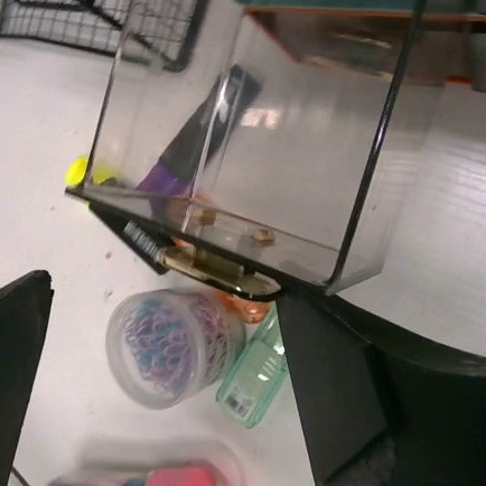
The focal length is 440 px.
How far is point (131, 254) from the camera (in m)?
0.300
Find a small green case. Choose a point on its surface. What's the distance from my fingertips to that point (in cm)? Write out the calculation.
Where the fingertips would meet: at (162, 277), depth ≈ 14.9 cm
Small green case: at (255, 368), depth ≈ 23.4 cm
Ahead = object depth - fingertip depth = 23.4 - 14.9 = 8.5 cm
Right of the fingertips ≈ 4.6 cm
Down from the fingertips ≈ 6.0 cm
Straight-line distance = √(ahead² + right² + down²) = √(8.5² + 4.6² + 6.0²) = 11.4 cm
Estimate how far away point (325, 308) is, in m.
0.102
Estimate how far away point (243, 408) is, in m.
0.236
